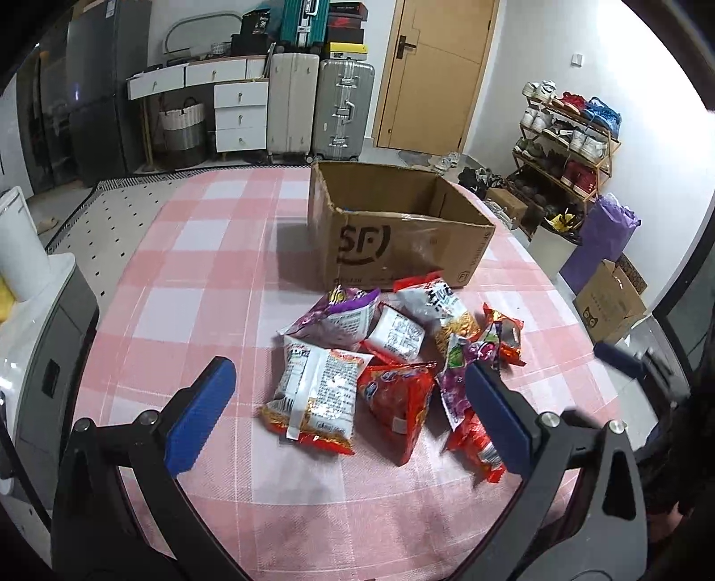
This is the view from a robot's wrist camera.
Q: Determine whether point 174,267 is positioned farther from the camera than the snack packets at 384,358. Format: JSON
A: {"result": true}
Q: I need to know which of point 560,450 and the checked tablecloth at 188,277 is farther from the camera. Format: JSON
A: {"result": "checked tablecloth at 188,277"}
Q: What's the range from the camera to the cardboard box at 402,233 (centimeters)? No need to be exact. Format: JSON
A: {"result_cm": 31}
